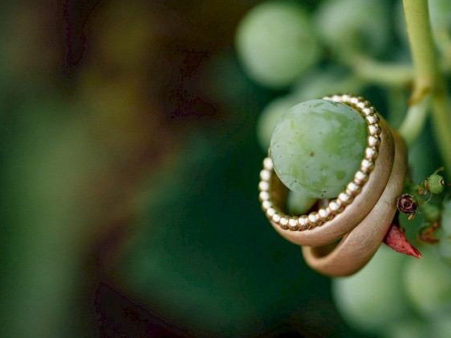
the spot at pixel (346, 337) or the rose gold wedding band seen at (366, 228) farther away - The spot at pixel (346, 337).
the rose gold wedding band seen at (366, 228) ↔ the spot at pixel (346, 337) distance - 72 mm.
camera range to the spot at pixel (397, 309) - 131 mm.
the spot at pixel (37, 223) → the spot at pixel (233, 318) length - 54 mm.
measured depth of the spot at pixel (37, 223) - 176 mm.
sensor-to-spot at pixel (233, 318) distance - 152 mm.
